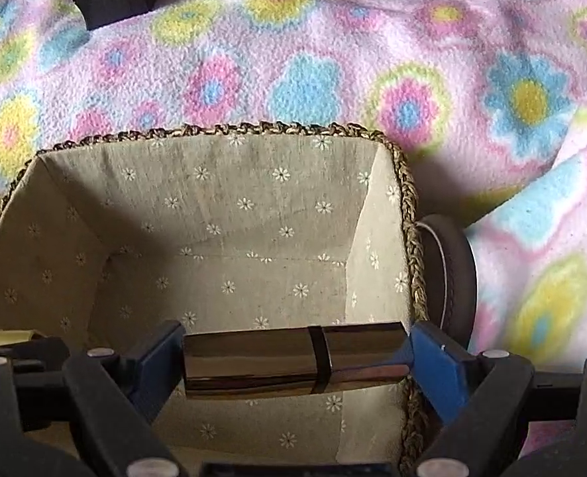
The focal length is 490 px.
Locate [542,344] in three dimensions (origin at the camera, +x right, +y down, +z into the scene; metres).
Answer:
(0.083, 0.037, 0.148)

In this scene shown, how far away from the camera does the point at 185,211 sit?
30.1 centimetres

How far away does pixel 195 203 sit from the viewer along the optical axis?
0.971ft

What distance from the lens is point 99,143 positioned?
27.0cm

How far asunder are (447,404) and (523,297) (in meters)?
0.094

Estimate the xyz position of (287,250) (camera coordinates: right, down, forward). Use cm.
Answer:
(-0.4, 0.7, 31.4)

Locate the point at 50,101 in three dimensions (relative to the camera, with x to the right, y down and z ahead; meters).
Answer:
(-0.167, -0.091, 0.300)

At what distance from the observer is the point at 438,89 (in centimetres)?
25.7

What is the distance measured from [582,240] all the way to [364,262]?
0.130m

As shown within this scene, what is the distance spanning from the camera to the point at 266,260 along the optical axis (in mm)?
318

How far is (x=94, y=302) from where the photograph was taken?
31.8 centimetres

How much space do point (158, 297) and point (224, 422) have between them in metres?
0.093

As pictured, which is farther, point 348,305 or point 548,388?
point 348,305

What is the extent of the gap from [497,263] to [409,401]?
0.071 m

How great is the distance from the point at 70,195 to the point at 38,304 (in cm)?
7.3

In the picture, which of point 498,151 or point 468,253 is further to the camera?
point 498,151

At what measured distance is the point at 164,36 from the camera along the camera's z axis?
0.301 m

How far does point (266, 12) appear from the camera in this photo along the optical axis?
11.76 inches

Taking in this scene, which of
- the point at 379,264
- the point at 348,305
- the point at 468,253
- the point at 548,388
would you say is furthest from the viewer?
the point at 348,305

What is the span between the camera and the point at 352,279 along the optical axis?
0.291 metres

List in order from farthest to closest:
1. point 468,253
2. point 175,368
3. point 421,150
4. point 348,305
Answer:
point 348,305, point 421,150, point 468,253, point 175,368

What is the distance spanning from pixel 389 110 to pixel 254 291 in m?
0.137

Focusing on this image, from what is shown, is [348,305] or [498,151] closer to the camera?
[498,151]
